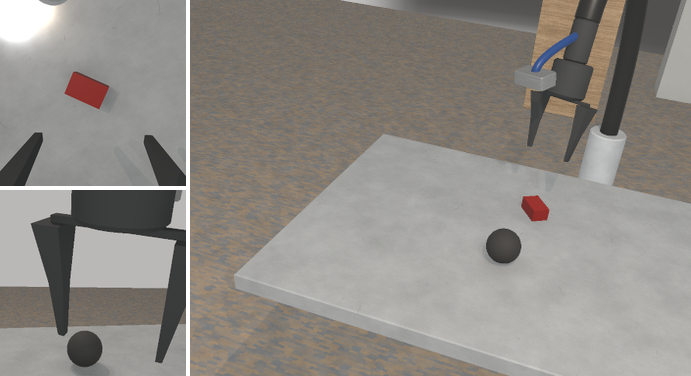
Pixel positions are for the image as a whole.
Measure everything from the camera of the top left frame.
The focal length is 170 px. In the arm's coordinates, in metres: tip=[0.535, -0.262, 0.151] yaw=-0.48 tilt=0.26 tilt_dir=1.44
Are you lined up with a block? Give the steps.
Block: at (86, 89)
Going straight down, the gripper lands at: (100, 107)
Offset right in the image ≈ -0.018 m
Offset up in the image ≈ 0.028 m
Image right, in the arm's axes = (cos(yaw), sin(yaw)) = (cos(-0.48), sin(-0.48)) = (0.887, -0.462)
Image up, in the arm's axes = (-sin(yaw), cos(yaw)) = (0.462, 0.887)
Move = offset right × image right + offset up × image up = -0.018 × (0.887, -0.462) + 0.028 × (0.462, 0.887) = (-0.003, 0.033) m
Goal = tip + move = (0.535, -0.262) + (-0.003, 0.033) = (0.532, -0.229) m
Length of the move = √((-0.003)² + 0.033²) = 0.033 m
Lined up (within 0.02 m)? 0.033 ≥ 0.02, so no
